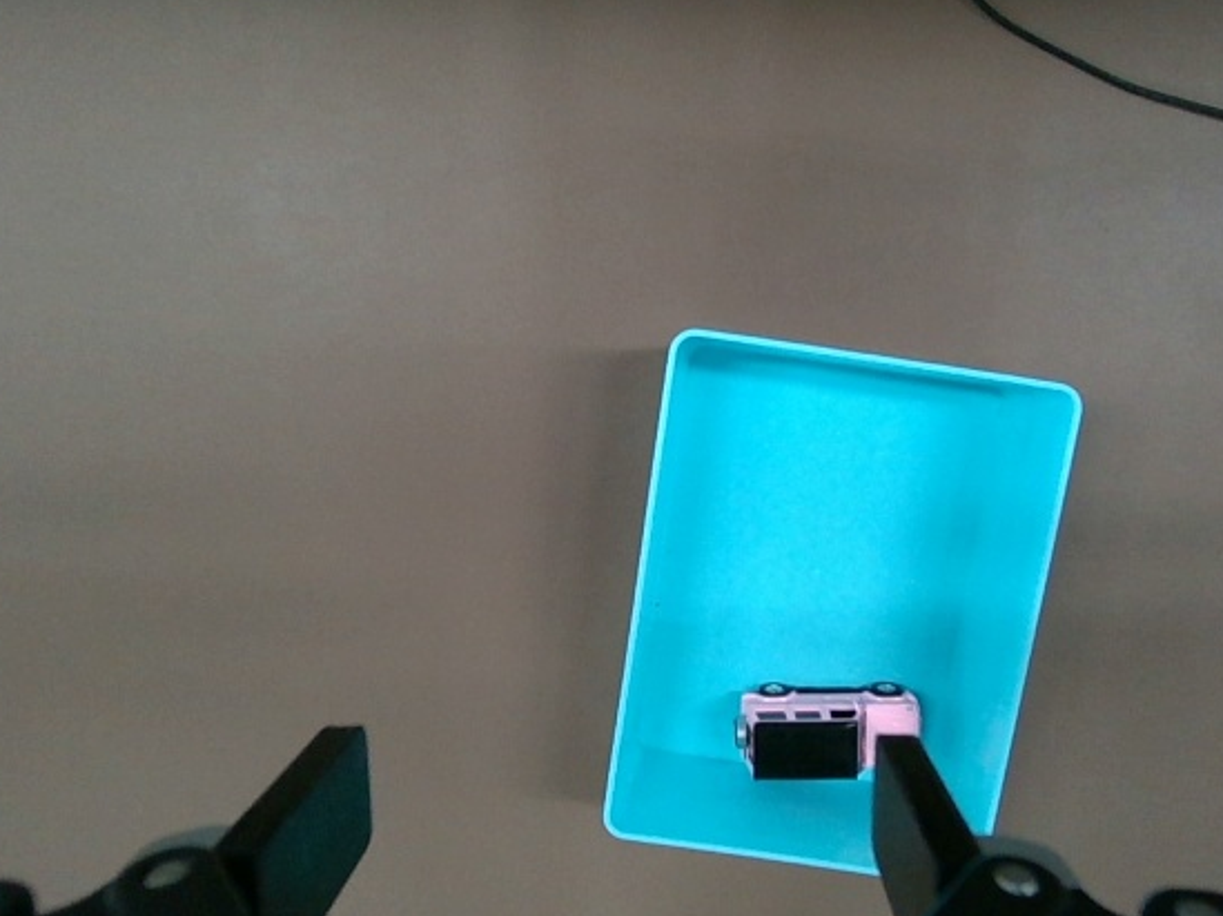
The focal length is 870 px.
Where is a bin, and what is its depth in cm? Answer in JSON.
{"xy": [700, 569], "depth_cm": 60.7}
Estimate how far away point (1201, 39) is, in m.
0.557
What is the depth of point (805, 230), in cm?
58.1
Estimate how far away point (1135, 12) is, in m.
0.556
